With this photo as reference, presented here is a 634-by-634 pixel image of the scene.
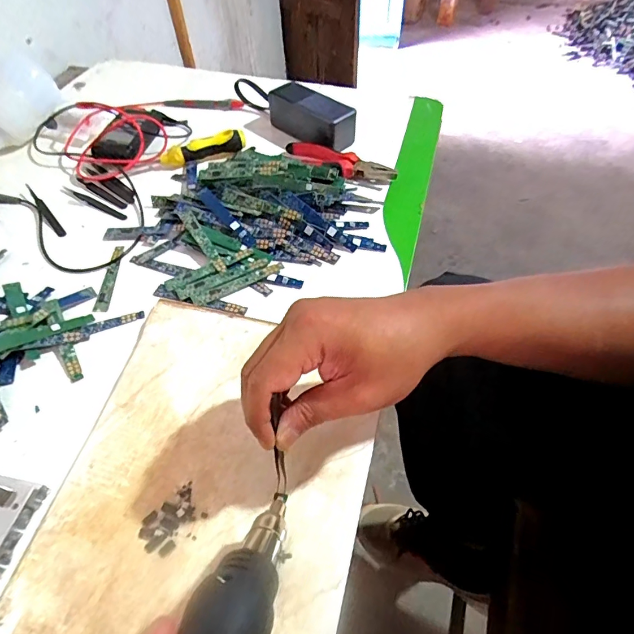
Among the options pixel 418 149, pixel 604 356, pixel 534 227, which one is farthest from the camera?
pixel 534 227

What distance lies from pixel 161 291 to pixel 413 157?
0.58 meters

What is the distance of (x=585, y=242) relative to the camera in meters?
1.53

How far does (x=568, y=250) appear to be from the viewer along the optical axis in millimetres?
1531

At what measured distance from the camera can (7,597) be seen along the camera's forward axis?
27.6cm

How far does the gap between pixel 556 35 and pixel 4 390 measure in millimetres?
2873

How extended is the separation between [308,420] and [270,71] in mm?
1701

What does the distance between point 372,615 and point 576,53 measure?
259.9cm

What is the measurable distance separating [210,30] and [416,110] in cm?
82.8

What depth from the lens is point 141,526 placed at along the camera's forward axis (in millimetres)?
299

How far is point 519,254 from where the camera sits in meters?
1.54

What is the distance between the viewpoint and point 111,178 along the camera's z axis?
22.12 inches

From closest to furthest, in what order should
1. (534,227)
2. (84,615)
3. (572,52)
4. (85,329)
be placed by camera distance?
(84,615), (85,329), (534,227), (572,52)

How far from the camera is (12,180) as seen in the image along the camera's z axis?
0.56 metres

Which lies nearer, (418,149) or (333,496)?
(333,496)

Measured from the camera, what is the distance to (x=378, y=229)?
0.50 m

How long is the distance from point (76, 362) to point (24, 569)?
0.17m

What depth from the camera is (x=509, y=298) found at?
299mm

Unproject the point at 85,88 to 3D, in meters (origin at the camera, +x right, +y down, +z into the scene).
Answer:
(-0.387, -0.382, 0.721)

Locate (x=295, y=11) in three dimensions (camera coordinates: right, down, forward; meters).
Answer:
(-0.078, -1.121, 1.581)

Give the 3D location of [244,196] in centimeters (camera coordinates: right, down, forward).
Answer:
(-8.3, -13.8, 49.6)

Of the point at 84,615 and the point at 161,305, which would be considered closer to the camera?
the point at 84,615

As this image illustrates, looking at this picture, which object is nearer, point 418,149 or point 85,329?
point 85,329
